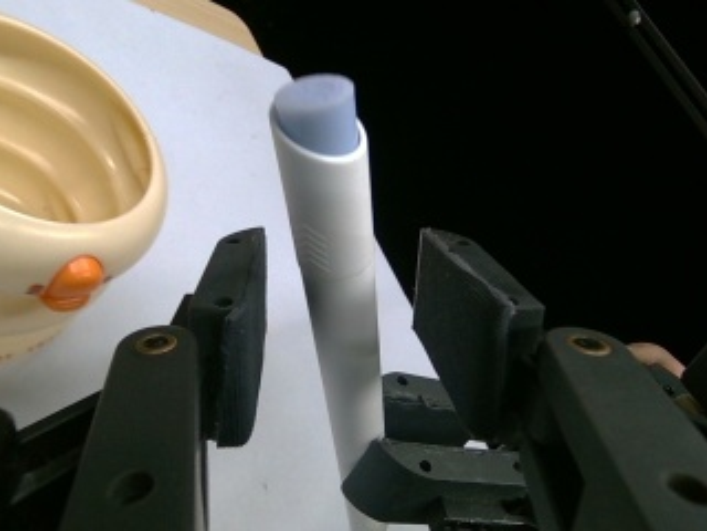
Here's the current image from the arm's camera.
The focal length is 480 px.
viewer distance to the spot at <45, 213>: 8.5 inches
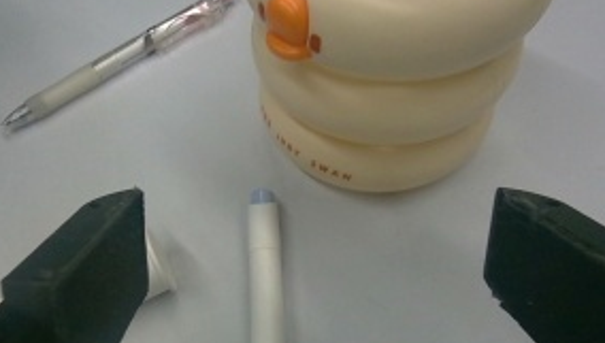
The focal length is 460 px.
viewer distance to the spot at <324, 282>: 7.2 inches
